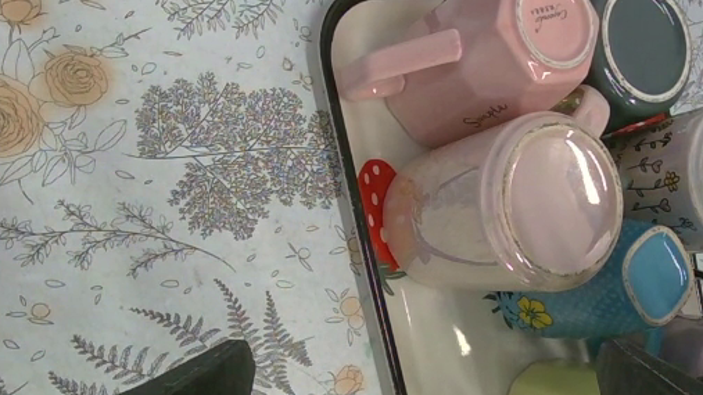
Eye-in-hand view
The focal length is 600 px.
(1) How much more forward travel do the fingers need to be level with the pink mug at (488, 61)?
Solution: Still 0.175 meters.
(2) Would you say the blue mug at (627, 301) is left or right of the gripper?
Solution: Pretty sure it's right.
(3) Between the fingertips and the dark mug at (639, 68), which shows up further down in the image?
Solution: The fingertips are further down in the image.
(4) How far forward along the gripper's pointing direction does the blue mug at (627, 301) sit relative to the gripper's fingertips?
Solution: Still 0.107 meters.
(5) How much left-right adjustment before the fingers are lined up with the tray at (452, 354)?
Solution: It comes to 0.012 meters to the right.
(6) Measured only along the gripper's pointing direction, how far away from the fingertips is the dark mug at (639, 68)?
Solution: That'd be 0.226 meters.
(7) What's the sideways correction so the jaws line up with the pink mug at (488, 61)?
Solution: About 0.026 meters to the right, I think.
